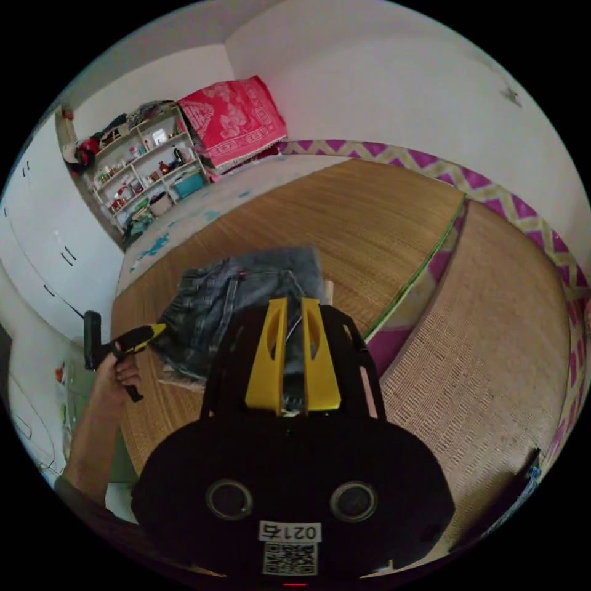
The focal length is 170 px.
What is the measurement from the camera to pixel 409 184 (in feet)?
2.773

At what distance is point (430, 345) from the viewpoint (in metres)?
0.344

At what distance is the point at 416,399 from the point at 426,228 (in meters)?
0.653

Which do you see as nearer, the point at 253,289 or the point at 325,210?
the point at 253,289

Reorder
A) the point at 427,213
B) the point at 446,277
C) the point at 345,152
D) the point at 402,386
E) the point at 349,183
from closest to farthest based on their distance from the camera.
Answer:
the point at 402,386, the point at 446,277, the point at 427,213, the point at 349,183, the point at 345,152

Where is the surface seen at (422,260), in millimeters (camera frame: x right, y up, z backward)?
(420, 134, -489)

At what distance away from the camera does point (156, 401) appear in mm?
373

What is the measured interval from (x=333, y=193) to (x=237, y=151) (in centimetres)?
194.1

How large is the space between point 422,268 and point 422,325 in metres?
0.212

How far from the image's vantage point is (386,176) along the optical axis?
94.2 cm

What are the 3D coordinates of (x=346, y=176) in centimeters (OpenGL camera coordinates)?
(33.6, 85.4, -100.6)

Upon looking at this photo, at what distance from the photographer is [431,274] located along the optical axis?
17.78 inches

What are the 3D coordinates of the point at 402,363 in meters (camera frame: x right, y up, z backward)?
(0.238, -0.144, -0.340)

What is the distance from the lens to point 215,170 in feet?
5.869

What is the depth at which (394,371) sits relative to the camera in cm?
33.5

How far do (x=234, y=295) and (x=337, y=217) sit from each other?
0.567 m

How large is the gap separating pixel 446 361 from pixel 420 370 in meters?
0.079

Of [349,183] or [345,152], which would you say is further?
[345,152]

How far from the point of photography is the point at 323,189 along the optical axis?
0.910 m

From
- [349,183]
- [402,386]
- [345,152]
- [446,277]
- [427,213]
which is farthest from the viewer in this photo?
[345,152]

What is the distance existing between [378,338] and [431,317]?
0.168 meters

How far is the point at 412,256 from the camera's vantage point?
1.660 feet

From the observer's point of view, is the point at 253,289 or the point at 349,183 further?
the point at 349,183
